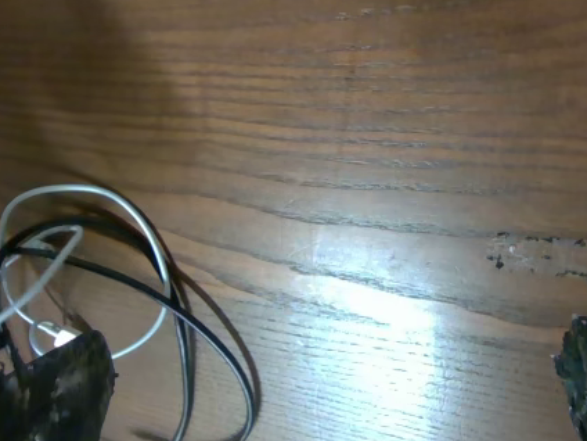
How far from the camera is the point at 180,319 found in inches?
9.74

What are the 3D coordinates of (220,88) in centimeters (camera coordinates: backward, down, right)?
(-20.1, -5.9, -3.2)

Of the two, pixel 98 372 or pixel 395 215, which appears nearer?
pixel 98 372

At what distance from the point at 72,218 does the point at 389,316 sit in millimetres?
185

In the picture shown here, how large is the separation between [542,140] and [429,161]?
1.61 inches

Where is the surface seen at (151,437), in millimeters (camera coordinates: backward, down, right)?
(-298, 139, -90)

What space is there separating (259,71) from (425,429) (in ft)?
0.599

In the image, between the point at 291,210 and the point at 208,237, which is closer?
the point at 291,210

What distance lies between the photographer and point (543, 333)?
0.177m

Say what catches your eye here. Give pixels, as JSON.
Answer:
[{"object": "white cable", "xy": [89, 189]}, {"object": "black cable", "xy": [224, 355]}]

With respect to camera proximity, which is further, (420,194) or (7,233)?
(7,233)

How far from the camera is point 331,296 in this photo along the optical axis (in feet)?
0.694

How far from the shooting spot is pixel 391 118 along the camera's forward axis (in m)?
0.175

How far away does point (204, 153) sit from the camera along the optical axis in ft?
0.705

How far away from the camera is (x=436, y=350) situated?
19.8 cm

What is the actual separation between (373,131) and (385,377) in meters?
0.117

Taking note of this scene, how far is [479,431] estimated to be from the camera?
20.2 cm

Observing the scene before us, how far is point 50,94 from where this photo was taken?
0.794ft
